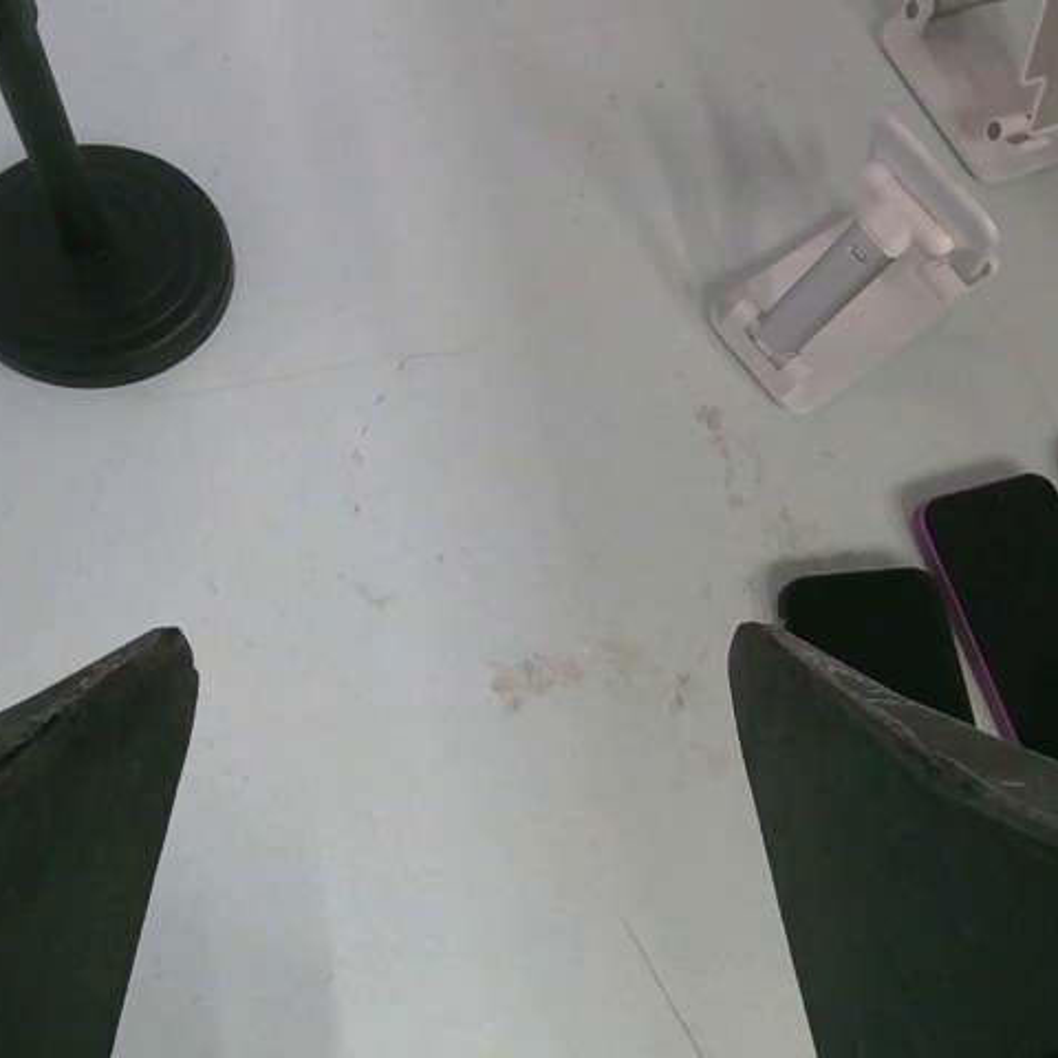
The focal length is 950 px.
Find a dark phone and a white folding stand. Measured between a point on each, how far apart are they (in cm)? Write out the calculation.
Dark phone: pixel (867, 616), depth ≈ 38.9 cm
White folding stand: pixel (814, 320), depth ≈ 39.4 cm
Difference across the image ≈ 12.4 cm
Depth difference = 39.4 − 38.9 = 0.5 cm
Total distance = √(difference across the image² + depth difference²) = √(12.4² + 0.5²) = 12.4 cm
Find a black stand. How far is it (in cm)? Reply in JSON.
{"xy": [93, 254], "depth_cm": 38.5}
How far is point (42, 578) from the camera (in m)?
0.36
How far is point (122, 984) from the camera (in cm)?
12.1
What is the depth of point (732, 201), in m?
0.46
